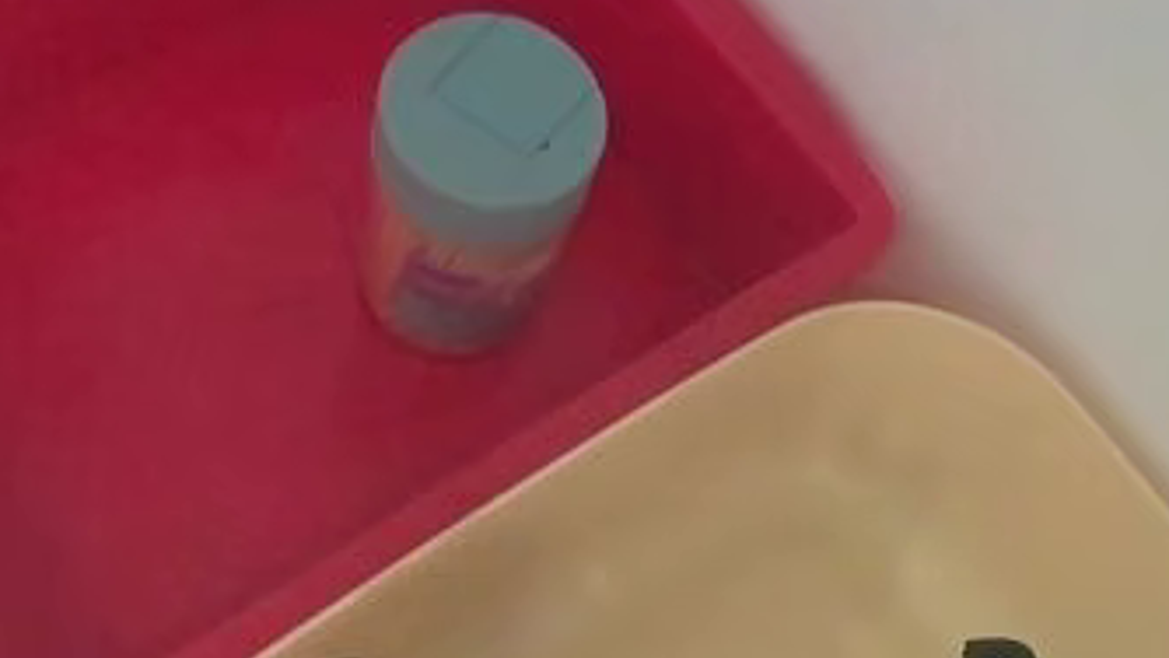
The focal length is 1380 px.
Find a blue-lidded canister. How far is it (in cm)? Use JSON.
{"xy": [491, 106], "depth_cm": 29.0}
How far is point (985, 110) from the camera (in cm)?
30.5
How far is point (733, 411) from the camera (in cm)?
31.8
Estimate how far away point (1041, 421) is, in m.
0.316
